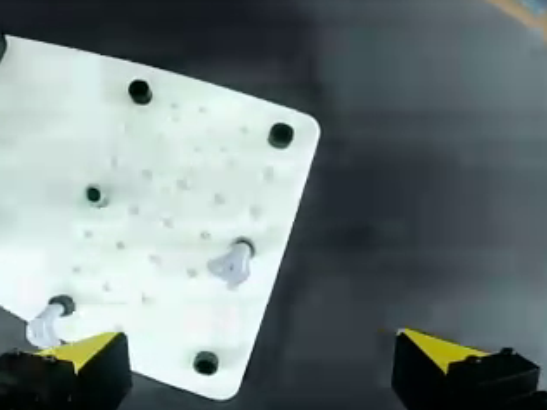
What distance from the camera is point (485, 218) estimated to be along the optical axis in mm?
212

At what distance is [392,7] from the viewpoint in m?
0.230

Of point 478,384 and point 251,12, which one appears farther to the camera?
point 251,12

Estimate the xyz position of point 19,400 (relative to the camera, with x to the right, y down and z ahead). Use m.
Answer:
(-0.047, 0.036, 0.049)

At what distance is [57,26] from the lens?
19.7cm

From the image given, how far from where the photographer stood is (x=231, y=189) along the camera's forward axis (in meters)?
0.187

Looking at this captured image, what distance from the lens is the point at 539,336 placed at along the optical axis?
0.676 ft

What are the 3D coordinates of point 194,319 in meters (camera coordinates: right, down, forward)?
(-0.039, 0.057, 0.175)

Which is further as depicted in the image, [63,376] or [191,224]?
[191,224]

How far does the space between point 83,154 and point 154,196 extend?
0.048 m

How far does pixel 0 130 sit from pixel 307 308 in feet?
0.689

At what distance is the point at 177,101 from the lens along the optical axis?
0.191m

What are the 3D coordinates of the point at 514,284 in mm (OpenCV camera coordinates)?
(166, 54, 209)

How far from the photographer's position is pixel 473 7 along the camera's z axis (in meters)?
0.245

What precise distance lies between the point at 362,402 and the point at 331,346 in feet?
0.135

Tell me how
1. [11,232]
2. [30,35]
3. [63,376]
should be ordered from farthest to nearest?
[30,35]
[11,232]
[63,376]

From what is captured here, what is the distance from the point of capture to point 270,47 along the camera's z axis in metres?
0.211

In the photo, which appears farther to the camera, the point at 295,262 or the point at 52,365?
the point at 295,262

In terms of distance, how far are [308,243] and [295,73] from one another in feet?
0.330

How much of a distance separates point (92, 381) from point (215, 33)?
0.661 ft

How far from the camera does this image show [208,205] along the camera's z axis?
185 millimetres

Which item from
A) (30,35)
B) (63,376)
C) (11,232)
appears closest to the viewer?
(63,376)

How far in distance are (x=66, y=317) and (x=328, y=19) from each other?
9.45 inches
